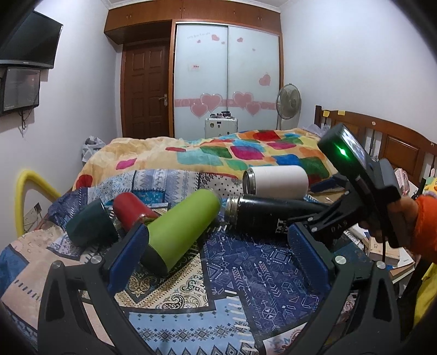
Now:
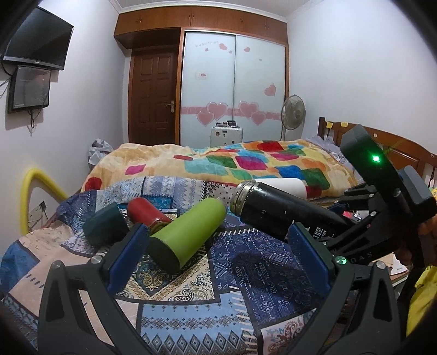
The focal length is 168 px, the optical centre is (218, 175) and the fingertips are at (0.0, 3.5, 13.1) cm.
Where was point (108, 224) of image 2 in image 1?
[92, 223]
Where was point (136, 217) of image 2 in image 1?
[122, 214]
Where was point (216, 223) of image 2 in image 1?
[210, 217]
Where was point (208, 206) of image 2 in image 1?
[200, 199]
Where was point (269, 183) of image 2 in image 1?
[266, 172]
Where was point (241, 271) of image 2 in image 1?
[238, 273]
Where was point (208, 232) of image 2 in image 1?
[200, 228]
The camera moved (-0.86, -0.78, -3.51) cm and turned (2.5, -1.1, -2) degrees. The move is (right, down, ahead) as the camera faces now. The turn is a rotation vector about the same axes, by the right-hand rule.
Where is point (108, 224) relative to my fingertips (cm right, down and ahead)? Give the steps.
In image 1: (92, 223)
Lens distortion: too large to triangulate
Depth by eye ≈ 23.9 cm
Right of the camera ≈ -19.2 cm
Down from the camera ≈ 8.5 cm
From the fingertips = (right, down, depth) - fingertips = (-19.2, 8.5, 23.9) - (0.0, 3.5, 13.1) = (-19.2, 5.0, 10.8) cm
Between the fingers? no
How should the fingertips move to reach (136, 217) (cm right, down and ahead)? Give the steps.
In image 1: (122, 214)
Lens distortion: too large to triangulate
Depth by eye ≈ 27.8 cm
Right of the camera ≈ -15.2 cm
Down from the camera ≈ 7.7 cm
From the fingertips = (right, down, depth) - fingertips = (-15.2, 7.7, 27.8) - (0.0, 3.5, 13.1) = (-15.2, 4.2, 14.7) cm
Between the fingers? no
